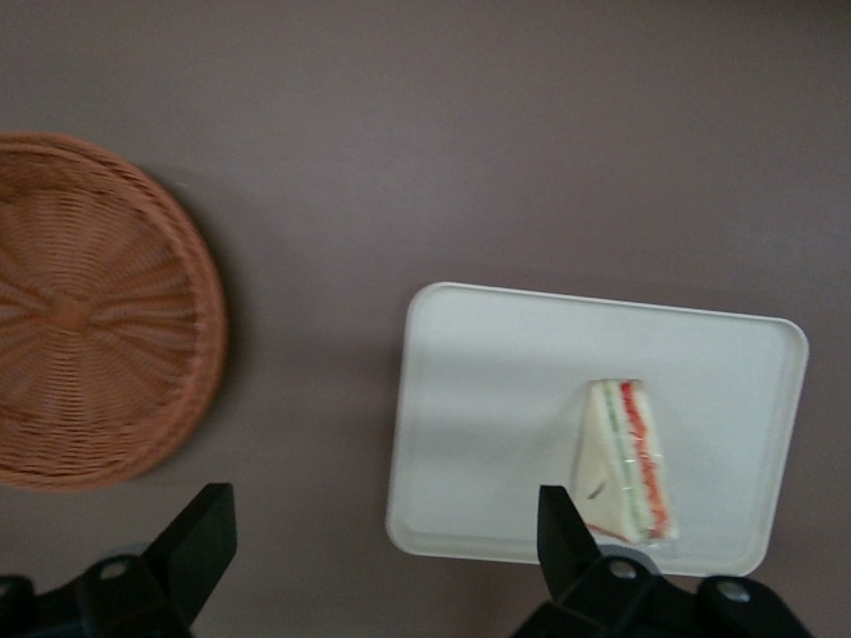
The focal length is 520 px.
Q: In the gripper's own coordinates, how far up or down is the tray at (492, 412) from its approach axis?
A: Down by 8.3 cm.
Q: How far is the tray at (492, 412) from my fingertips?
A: About 33.3 cm.
